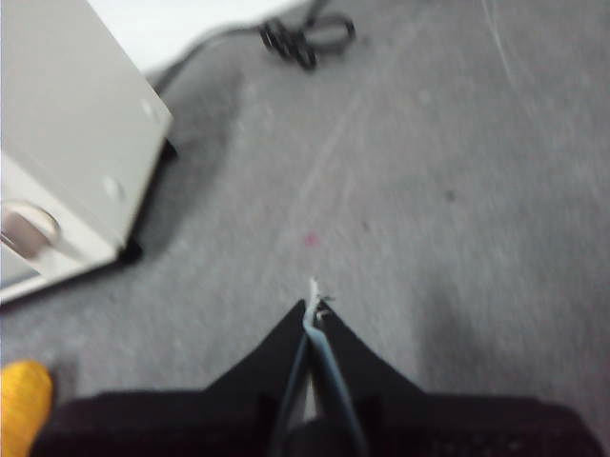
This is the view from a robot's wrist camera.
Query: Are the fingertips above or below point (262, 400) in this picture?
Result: above
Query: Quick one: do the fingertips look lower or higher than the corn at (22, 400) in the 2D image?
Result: higher
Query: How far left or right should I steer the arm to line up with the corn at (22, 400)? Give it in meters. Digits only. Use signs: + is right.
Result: -0.166
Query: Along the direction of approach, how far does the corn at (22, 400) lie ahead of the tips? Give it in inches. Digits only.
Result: 3.1
